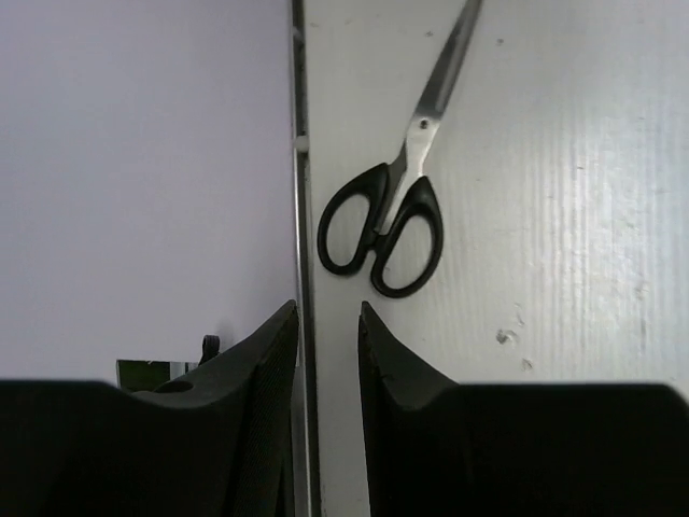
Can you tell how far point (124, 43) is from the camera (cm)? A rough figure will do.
26 centimetres
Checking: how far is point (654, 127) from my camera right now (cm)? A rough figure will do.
19 centimetres
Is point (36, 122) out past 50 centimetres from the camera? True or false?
false
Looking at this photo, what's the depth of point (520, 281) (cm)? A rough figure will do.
20 centimetres
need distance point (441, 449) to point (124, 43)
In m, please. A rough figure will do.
0.31 metres
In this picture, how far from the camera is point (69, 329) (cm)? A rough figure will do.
28 centimetres
